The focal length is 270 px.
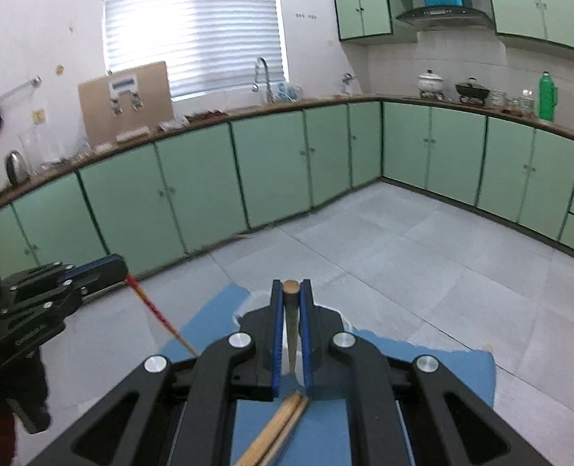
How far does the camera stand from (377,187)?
2.29m

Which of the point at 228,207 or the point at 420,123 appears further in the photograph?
the point at 420,123

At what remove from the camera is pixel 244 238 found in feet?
5.80

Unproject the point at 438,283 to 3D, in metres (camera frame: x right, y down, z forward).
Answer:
(0.756, 0.261, 1.186)

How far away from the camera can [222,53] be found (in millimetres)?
1666

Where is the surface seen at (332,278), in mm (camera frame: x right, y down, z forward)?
(231, 229, 1343)

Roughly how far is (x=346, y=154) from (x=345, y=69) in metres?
1.09

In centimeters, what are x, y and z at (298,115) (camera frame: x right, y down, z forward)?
(7.4, -74.4, 159.6)

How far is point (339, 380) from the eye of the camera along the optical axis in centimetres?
6.6

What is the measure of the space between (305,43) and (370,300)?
7.106 ft

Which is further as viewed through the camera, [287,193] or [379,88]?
[379,88]

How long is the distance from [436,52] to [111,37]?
8.706ft

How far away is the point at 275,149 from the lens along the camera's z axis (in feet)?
5.27

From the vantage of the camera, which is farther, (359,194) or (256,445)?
(359,194)

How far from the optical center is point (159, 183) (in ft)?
4.29

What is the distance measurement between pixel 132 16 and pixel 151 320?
1958mm

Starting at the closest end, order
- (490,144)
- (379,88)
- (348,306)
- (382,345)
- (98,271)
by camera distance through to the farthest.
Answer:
(98,271) < (382,345) < (348,306) < (490,144) < (379,88)

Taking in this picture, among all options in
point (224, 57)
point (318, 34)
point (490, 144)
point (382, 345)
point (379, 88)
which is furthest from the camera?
point (379, 88)

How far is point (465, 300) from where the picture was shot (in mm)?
1053

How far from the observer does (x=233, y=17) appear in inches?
61.52

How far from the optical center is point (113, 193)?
1.18 meters

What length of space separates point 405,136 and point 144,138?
6.278ft

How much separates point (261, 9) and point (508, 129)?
2068mm
